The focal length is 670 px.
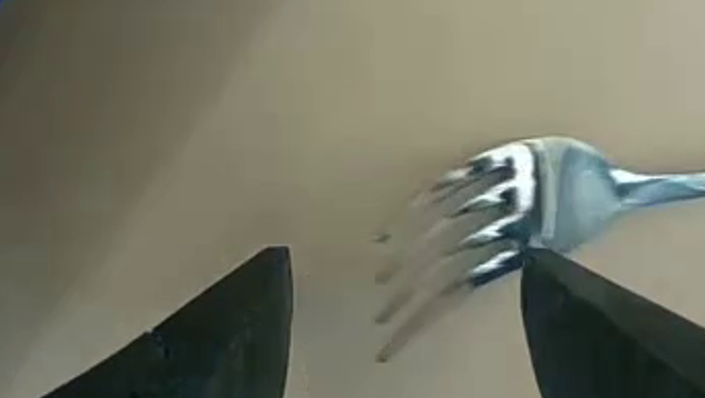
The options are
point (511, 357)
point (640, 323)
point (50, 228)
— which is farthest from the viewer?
point (511, 357)

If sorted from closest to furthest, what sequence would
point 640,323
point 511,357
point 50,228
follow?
point 640,323 → point 50,228 → point 511,357

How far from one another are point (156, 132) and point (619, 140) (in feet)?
0.343

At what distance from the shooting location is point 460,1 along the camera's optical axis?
0.438ft

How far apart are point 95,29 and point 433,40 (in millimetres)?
64

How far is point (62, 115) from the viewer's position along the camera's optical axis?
0.359ft

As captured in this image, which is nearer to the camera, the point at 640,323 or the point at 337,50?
the point at 640,323

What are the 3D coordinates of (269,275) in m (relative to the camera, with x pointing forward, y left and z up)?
(0.093, 0.012, -0.011)

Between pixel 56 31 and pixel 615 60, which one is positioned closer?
pixel 56 31

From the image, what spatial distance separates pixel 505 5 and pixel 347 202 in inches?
2.09

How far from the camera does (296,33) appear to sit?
12.2cm

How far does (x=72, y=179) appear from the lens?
113 mm

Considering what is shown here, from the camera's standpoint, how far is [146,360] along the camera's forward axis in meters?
0.069

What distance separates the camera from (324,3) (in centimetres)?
12.3

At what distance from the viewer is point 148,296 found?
123 mm

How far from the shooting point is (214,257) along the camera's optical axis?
0.126 meters

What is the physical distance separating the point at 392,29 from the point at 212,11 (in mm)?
36

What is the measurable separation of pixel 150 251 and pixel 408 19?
0.218 feet

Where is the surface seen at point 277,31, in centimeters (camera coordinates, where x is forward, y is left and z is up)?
(12.0, 1.4, 3.1)

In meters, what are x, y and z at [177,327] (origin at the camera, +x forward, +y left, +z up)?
(0.076, 0.020, -0.014)

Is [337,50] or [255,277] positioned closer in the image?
[255,277]

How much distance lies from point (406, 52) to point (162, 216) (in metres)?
0.057

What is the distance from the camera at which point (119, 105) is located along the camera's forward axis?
11.3 centimetres
